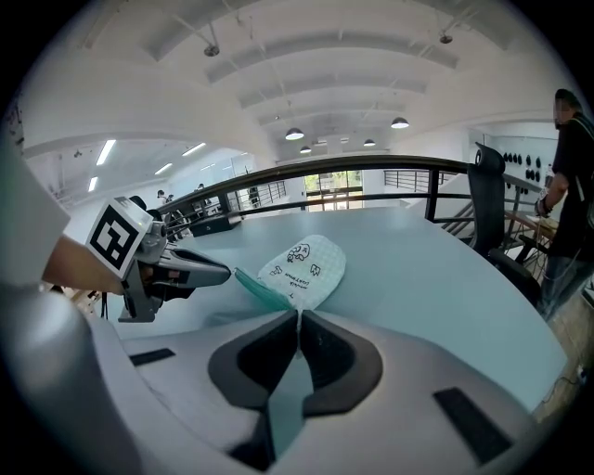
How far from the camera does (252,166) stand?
5.231 metres

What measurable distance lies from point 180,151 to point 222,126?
244.6 cm

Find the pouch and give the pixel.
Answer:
(305, 263)

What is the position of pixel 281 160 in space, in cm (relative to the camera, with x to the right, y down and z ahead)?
(-89.1, -431.8, 674.4)

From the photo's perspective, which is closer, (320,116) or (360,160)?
(360,160)

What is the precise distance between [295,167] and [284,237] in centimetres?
47.1

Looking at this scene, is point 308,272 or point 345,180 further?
point 345,180

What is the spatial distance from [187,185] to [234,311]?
24.144ft

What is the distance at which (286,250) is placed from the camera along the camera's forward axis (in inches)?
16.15

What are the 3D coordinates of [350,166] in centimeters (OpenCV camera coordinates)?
(28.6, -41.9, 69.8)

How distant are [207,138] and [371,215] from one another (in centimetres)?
482.6

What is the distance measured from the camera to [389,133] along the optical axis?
15.744 ft

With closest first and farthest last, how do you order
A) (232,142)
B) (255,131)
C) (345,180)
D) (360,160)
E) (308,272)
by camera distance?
(308,272)
(360,160)
(232,142)
(255,131)
(345,180)

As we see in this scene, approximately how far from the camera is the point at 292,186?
7.360m

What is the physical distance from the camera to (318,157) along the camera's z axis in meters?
6.410

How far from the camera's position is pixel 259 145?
511.4 cm

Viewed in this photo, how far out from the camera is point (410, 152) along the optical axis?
4.238 meters

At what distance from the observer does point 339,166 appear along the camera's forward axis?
0.705 meters
